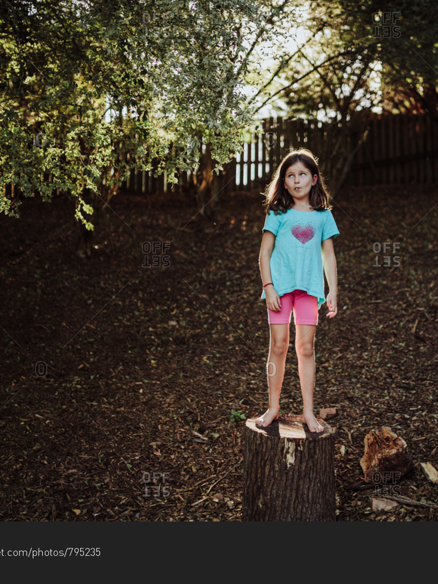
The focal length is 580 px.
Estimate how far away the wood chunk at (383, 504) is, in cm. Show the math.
Edge pixels: (371, 505), (399, 505)
Real size ≈ 21.5 cm
Apparent size = 399 - 371 = 28 px
Distance = focal length · real size / apparent size = 580 · 21.5 / 28 = 445.4 cm
